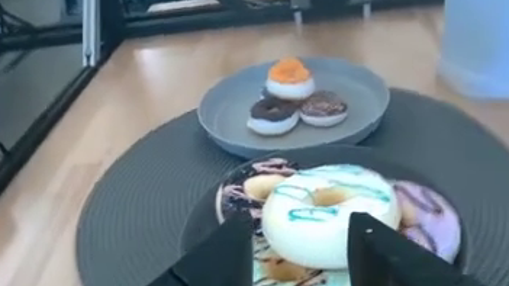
- the white-iced donut at (322,217) offset left or right of the fingertips: 3 centimetres right
- the white-iced donut at (322,217) forward separation from the gripper tips along the gripper's pointing direction: 14 centimetres
